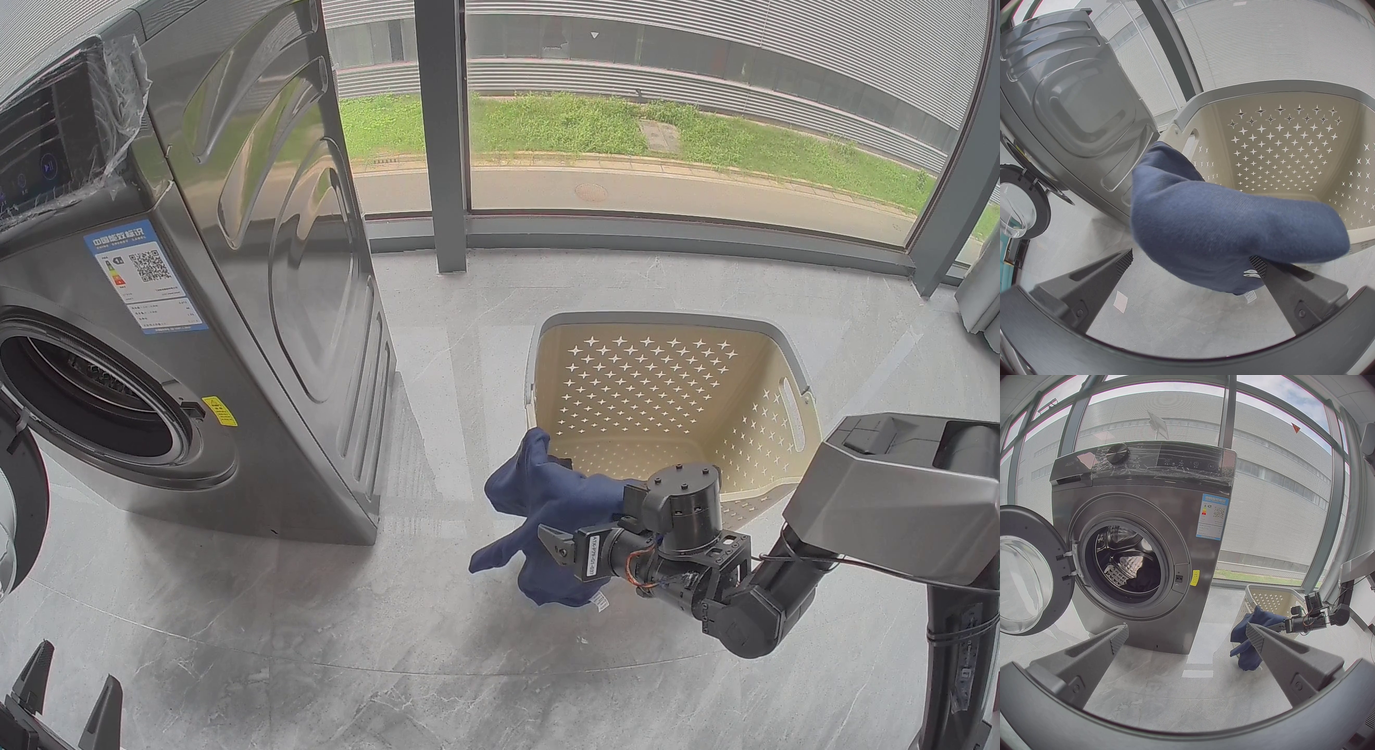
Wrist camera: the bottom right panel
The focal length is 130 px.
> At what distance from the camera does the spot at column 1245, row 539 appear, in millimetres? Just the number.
1124
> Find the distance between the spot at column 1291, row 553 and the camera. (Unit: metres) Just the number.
1.186
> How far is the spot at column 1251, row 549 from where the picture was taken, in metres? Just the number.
1.163
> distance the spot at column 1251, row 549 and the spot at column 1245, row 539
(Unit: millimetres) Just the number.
121
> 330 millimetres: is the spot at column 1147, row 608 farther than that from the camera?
yes
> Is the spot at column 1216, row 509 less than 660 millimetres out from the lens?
yes
